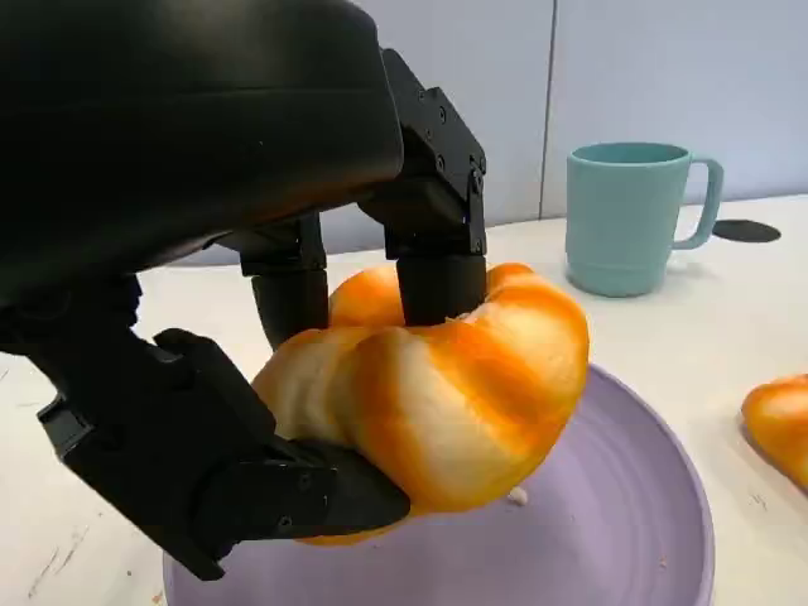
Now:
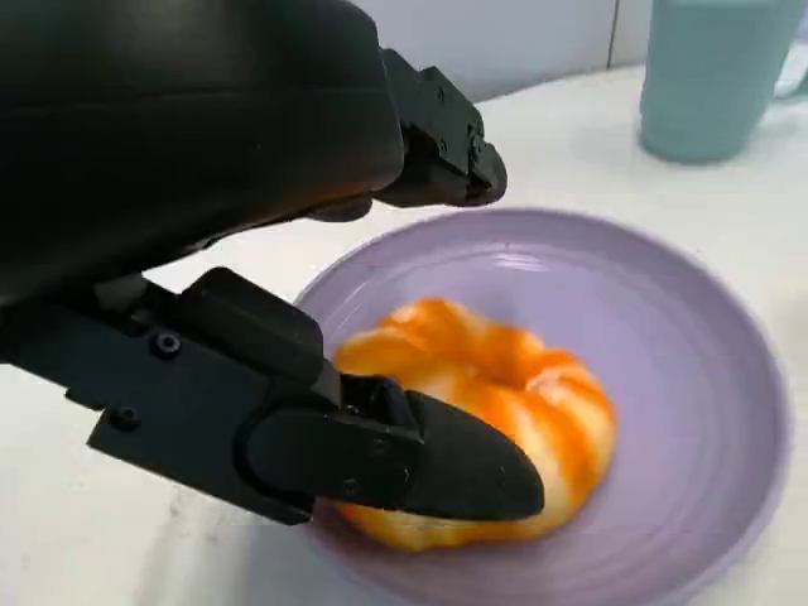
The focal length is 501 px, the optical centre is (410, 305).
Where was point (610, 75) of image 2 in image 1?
[541, 223]
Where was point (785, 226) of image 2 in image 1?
[697, 351]
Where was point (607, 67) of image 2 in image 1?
[539, 218]
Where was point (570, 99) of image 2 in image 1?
[508, 243]
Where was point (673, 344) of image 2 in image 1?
[604, 454]
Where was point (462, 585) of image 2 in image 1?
out of view
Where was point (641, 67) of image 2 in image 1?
[569, 220]
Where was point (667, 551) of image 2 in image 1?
out of view
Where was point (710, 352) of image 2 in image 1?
[637, 461]
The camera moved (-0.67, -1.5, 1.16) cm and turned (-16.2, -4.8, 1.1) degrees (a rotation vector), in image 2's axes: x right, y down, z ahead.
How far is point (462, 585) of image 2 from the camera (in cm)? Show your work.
In image 1: out of view, so can't triangulate
Depth ≈ 15.9 cm
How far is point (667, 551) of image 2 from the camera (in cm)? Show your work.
In image 1: out of view, so can't triangulate
Depth ≈ 15.4 cm
